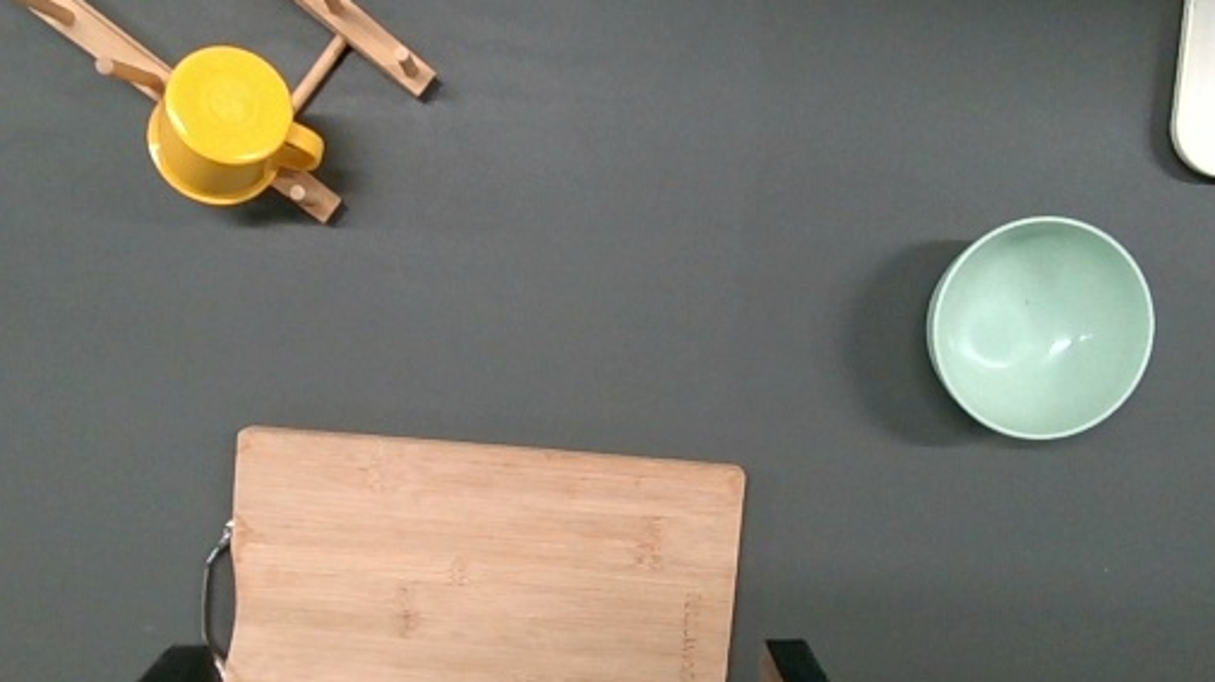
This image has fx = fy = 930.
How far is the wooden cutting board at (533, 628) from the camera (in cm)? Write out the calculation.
True size: about 32.8 cm
Opposite edges: (235, 604), (728, 644)
Apparent size = sqrt((728 - 235)^2 + (644 - 604)^2) = 495 px
Distance = focal length * true size / apparent size = 930 * 32.8 / 495 = 61.6 cm
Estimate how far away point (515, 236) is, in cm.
61.1
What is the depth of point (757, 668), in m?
0.625
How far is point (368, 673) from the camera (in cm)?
61.7
